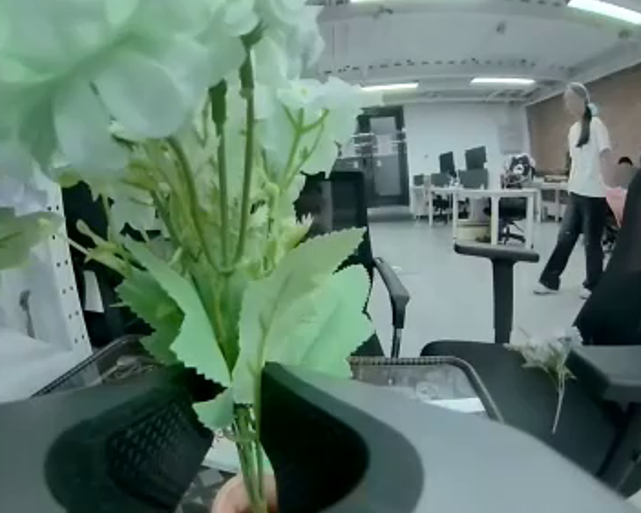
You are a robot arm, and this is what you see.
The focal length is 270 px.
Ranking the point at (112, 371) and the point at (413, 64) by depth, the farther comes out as the point at (413, 64).
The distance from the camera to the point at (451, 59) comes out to 4.00 m.
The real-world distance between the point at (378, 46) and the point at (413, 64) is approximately 1.01 m.
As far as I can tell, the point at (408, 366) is 0.42 m from the camera.
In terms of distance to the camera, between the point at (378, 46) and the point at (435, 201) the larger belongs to the point at (435, 201).
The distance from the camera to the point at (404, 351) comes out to 1.81 m.
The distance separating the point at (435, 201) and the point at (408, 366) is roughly 5.02 m.
